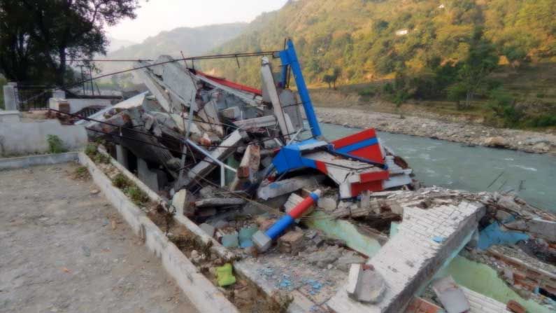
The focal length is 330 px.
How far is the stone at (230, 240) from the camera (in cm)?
560.5
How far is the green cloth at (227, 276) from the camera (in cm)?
265.8
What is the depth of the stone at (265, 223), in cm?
611.9
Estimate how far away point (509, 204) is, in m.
5.418
